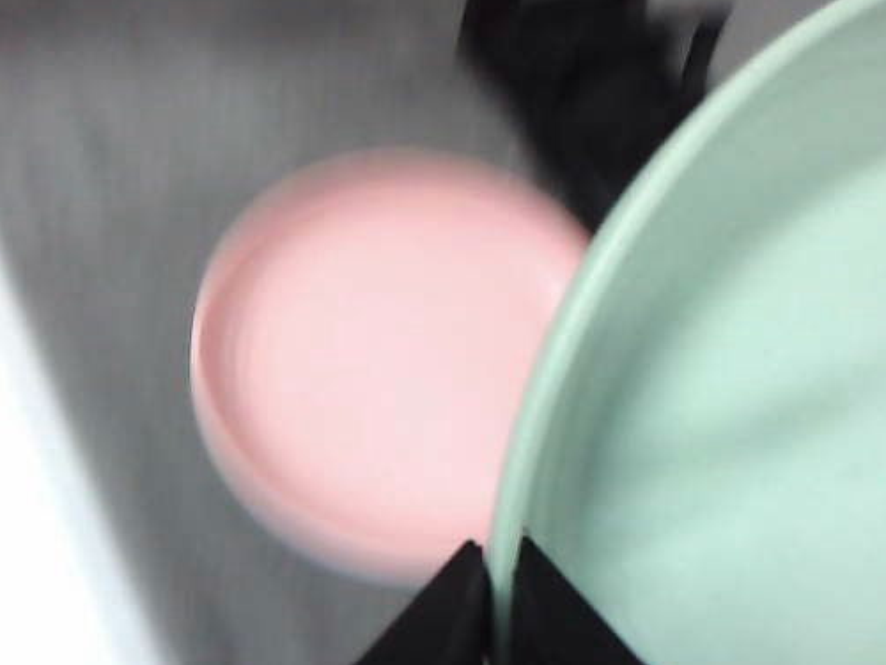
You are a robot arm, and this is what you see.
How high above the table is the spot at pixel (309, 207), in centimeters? 1.7 cm
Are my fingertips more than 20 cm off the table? yes
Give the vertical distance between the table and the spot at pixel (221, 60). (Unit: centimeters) 0.0 cm
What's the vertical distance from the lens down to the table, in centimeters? 35.8 cm
